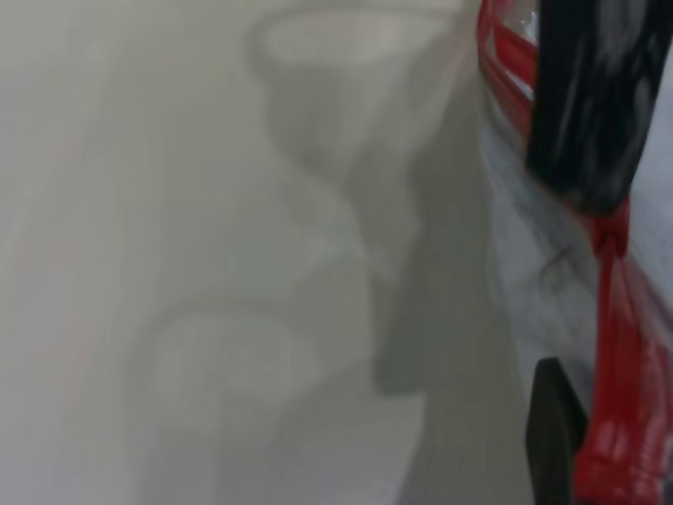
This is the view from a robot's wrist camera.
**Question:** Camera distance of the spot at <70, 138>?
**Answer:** Maybe 22.8 cm.

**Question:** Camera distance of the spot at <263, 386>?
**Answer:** Maybe 18.9 cm.

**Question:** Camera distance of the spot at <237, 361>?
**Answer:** Maybe 19.3 cm.

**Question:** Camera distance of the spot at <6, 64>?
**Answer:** Maybe 23.9 cm.

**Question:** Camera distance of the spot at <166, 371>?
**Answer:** Maybe 19.1 cm.

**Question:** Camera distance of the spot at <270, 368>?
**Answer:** Maybe 19.2 cm.

